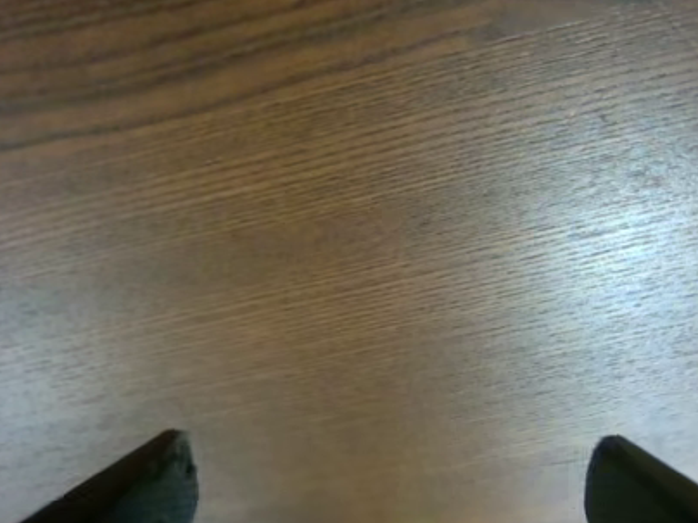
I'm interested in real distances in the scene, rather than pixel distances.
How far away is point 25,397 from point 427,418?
160 millimetres

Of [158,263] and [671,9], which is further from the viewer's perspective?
[158,263]

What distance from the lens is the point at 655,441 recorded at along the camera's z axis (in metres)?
0.25

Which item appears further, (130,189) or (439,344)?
(439,344)

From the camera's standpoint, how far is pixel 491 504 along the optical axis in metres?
0.27

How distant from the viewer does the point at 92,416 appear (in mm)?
234

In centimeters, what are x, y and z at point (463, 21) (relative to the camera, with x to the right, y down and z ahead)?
(3.3, -6.8, 15.5)

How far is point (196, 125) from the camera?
0.17m

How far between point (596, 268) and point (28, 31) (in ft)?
0.63

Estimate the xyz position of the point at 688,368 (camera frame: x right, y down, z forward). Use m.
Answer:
(0.144, 0.045, 0.226)

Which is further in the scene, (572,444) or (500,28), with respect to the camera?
(572,444)

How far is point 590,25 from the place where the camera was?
155 mm

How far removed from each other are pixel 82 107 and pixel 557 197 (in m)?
0.15

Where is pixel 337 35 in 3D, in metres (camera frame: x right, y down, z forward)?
(-0.003, -0.063, 0.157)

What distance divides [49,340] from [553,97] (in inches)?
7.66

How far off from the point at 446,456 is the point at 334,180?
143mm

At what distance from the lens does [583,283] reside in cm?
20.2

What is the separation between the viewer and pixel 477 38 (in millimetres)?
157

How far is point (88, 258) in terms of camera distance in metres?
0.19

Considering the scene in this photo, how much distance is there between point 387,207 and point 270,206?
3.8 centimetres

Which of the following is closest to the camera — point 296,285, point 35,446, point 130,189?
point 130,189

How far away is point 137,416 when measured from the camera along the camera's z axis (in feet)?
0.77

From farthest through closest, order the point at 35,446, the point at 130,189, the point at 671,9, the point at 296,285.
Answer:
the point at 35,446, the point at 296,285, the point at 130,189, the point at 671,9
